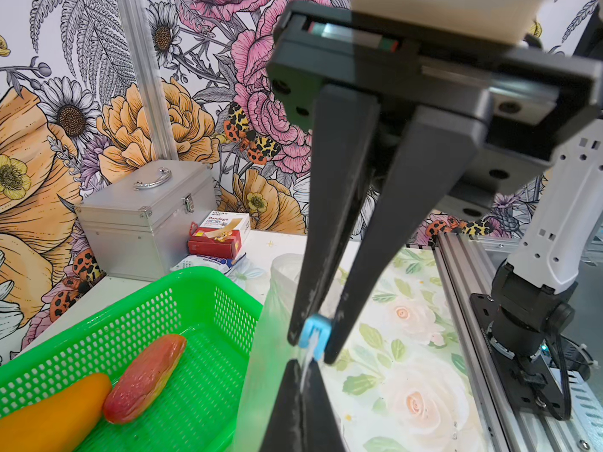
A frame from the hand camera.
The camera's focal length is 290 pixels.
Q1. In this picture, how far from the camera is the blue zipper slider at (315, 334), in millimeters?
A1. 102 millimeters

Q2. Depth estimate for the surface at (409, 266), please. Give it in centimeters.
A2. 64.5 centimeters

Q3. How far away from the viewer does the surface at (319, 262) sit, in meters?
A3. 0.103 meters

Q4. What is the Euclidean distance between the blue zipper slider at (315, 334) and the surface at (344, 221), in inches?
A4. 1.5 inches

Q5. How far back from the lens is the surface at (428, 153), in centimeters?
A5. 8.8 centimeters

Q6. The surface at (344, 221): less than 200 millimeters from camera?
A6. yes

